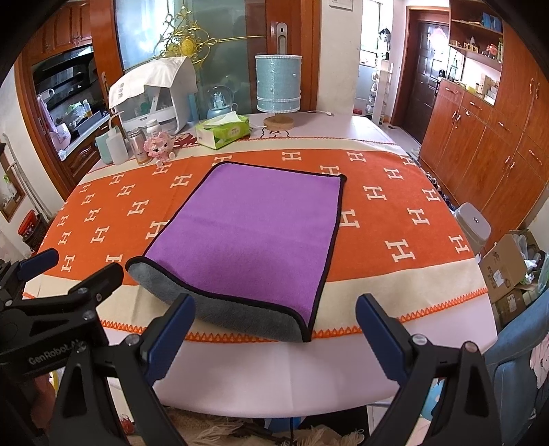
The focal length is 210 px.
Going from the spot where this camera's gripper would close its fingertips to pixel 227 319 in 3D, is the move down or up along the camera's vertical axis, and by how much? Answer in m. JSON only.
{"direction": "down", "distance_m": 0.066}

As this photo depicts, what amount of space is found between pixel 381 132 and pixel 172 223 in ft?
2.37

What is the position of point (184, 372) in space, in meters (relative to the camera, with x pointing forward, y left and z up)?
(0.208, 0.116, -0.173)

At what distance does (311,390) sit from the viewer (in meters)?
0.20

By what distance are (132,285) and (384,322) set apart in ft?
1.15

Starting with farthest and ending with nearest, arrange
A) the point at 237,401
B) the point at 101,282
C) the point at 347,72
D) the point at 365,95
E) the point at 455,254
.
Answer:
1. the point at 365,95
2. the point at 347,72
3. the point at 455,254
4. the point at 237,401
5. the point at 101,282

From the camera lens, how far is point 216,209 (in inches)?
14.76

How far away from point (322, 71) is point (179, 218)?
71.8 centimetres

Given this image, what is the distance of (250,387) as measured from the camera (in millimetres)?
201

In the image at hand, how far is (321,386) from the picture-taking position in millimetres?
199

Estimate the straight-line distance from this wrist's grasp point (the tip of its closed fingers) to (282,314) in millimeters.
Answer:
110

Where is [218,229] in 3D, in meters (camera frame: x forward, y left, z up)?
(0.345, 0.096, 0.010)

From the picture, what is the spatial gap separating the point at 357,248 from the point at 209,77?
806mm

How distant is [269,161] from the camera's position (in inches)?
18.92

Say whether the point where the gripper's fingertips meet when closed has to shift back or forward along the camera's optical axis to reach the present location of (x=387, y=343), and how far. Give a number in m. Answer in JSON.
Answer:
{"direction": "back", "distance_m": 0.052}

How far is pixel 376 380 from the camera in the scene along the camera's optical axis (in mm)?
196

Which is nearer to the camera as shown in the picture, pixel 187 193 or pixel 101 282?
pixel 101 282

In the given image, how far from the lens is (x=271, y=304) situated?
23.6 cm

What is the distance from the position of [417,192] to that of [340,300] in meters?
0.34

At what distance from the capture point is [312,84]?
636 millimetres

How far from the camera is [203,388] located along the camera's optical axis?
0.646 ft

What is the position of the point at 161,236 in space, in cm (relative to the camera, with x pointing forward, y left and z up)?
(33.8, 20.4, -0.1)

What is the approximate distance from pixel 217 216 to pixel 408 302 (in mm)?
345

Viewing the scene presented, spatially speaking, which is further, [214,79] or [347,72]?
[214,79]

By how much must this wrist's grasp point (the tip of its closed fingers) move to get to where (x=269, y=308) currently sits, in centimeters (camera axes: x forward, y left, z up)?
(10.2, 0.8, -4.8)

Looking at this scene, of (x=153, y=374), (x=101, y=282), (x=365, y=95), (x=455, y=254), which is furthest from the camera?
(x=365, y=95)
